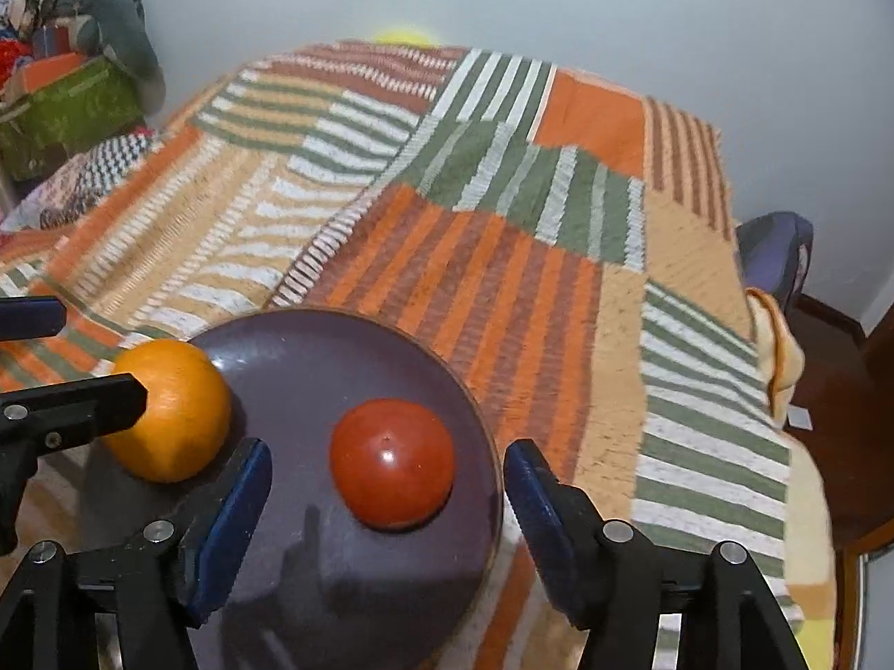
From the image, the width of the tomato is estimated at five centimetres.
The segment joining the green box at (67,107) and the orange at (171,410) has a length of one hundred forty centimetres.
The distance from the camera to the plate is twenty-one centimetres.
Of the green box and the tomato, the camera is closer to the tomato.
